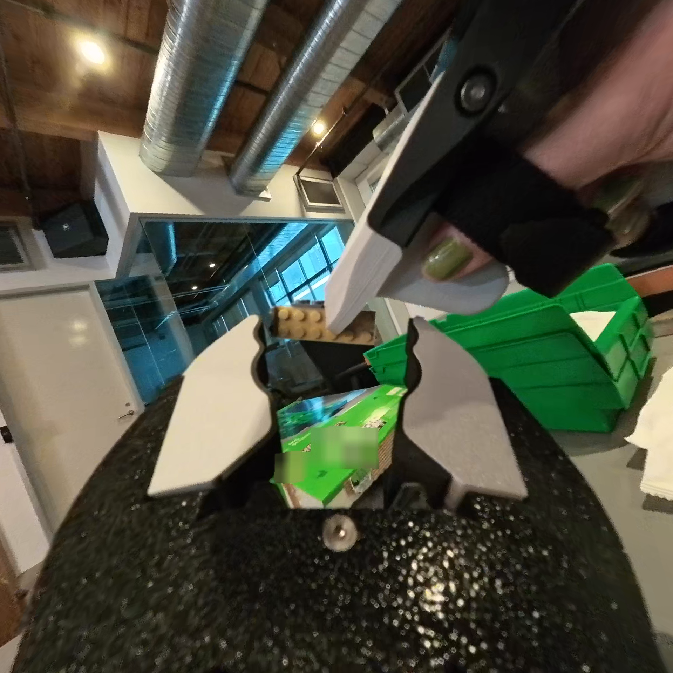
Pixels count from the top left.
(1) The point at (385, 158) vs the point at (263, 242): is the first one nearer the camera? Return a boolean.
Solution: True
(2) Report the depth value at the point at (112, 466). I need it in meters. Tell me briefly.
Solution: I'd say 0.06m.
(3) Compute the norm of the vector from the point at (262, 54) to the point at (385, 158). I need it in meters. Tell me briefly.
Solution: They're about 2.05m apart.
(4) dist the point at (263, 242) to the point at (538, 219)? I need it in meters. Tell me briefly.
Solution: The distance is about 5.06m.
